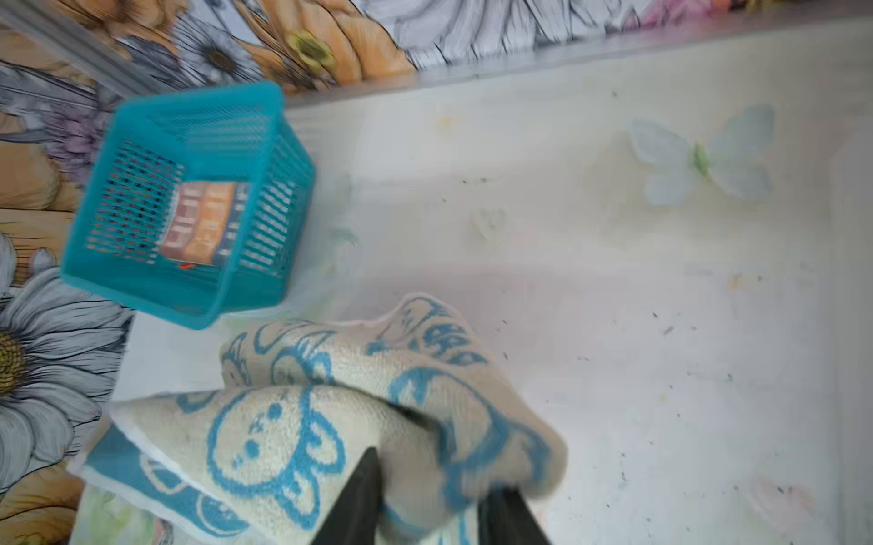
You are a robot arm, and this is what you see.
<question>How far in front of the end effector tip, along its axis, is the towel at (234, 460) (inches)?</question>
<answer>Roughly 0.8 in ahead of the tips.</answer>
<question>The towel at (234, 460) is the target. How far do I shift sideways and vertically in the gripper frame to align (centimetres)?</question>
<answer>Move 7.6 cm to the left and 2.5 cm down.</answer>
